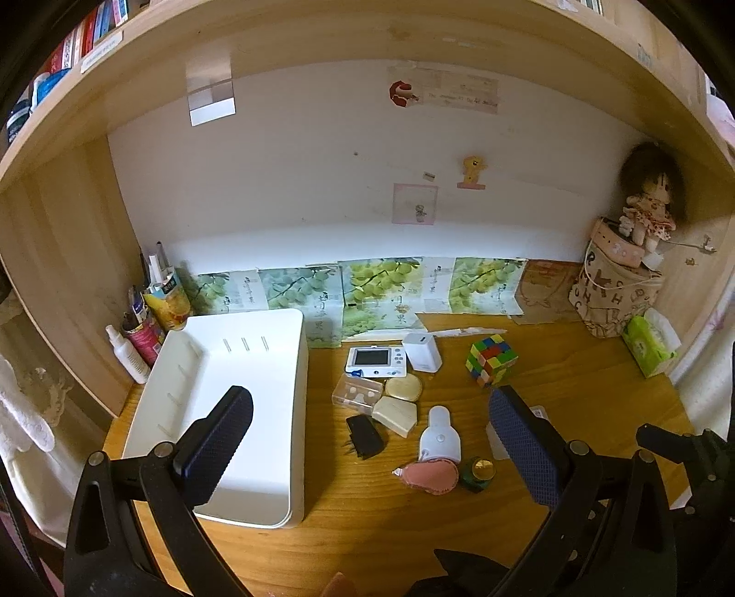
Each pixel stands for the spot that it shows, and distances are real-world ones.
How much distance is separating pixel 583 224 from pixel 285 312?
62.5 centimetres

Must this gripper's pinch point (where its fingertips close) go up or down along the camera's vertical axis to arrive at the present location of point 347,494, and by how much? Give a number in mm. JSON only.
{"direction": "down", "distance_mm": 210}

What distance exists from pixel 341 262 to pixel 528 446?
0.477 meters

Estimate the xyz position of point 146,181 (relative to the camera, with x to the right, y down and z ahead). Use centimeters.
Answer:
(-41.6, -23.4, 37.9)

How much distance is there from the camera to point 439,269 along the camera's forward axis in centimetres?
53.8

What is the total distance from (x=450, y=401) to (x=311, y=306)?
1.095ft

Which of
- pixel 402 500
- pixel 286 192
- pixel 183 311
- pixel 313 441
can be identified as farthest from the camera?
pixel 183 311

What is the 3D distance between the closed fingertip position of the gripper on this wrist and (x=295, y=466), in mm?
220

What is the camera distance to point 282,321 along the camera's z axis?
457mm

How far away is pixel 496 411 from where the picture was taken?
3.89 inches

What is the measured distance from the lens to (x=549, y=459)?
6.1cm

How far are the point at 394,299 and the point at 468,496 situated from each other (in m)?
0.400

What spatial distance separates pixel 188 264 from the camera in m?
0.508

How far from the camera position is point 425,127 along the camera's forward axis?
1.208ft

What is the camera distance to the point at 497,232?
483mm

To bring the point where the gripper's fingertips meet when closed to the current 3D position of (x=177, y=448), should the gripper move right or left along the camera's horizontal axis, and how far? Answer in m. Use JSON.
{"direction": "left", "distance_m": 0.059}

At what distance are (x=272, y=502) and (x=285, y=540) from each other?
0.057 metres

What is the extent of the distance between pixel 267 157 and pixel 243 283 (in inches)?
10.32

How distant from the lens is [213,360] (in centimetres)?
47.8

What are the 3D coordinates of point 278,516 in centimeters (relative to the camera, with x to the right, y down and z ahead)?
(-11.2, 27.1, 27.6)

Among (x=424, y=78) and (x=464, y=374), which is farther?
(x=464, y=374)

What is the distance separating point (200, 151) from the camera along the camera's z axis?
1.199 ft

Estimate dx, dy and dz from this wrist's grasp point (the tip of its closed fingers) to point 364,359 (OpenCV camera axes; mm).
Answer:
(-2, 53, 317)

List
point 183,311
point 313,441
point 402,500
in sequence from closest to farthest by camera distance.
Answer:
1. point 402,500
2. point 313,441
3. point 183,311

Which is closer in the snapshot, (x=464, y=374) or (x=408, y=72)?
(x=408, y=72)

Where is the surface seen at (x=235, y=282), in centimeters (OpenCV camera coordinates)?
(-26.9, -4.6, 54.0)

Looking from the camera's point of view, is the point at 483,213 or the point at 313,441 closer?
the point at 313,441
